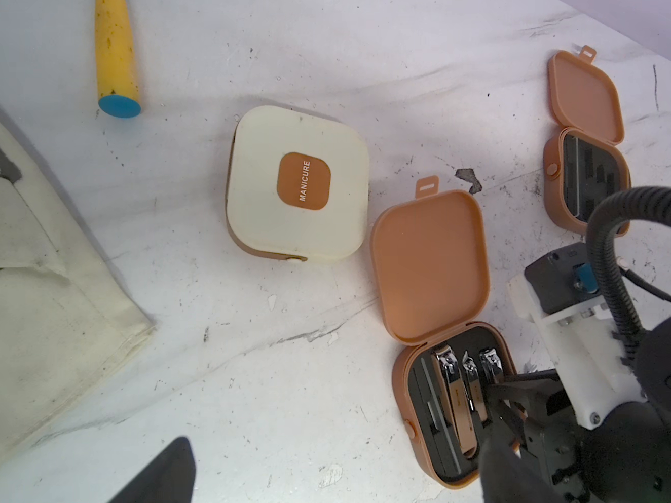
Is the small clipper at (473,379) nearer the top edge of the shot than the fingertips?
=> Yes.
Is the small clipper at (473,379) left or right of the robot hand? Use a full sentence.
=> With respect to the fingers, the small clipper at (473,379) is located on the right.
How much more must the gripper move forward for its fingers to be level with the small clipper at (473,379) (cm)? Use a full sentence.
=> The forward distance from the fingertips along the approach axis to the small clipper at (473,379) is 15.8 centimetres.
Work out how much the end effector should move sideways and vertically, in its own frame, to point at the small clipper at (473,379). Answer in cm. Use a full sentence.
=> To line the gripper up with the small clipper at (473,379) in its own frame, it should move 11.2 centimetres right and 12.6 centimetres down.
